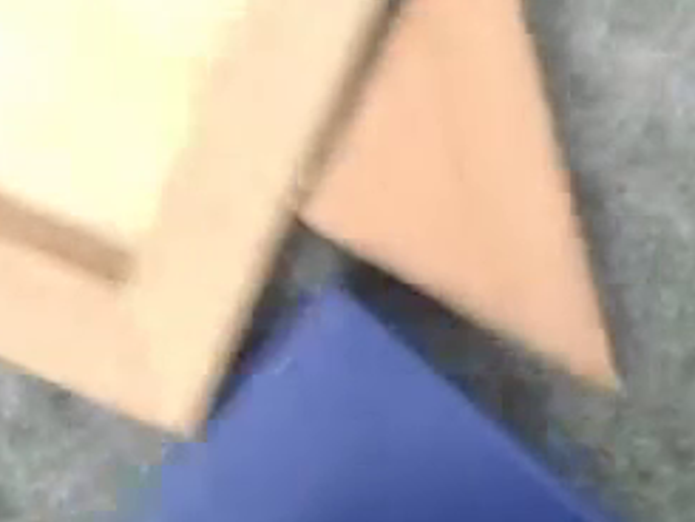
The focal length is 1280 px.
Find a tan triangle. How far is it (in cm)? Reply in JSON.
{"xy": [446, 168], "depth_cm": 11.5}
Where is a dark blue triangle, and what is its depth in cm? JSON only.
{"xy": [350, 520], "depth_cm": 12.0}
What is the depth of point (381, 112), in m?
0.114
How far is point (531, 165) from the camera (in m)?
0.116
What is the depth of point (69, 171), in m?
0.117
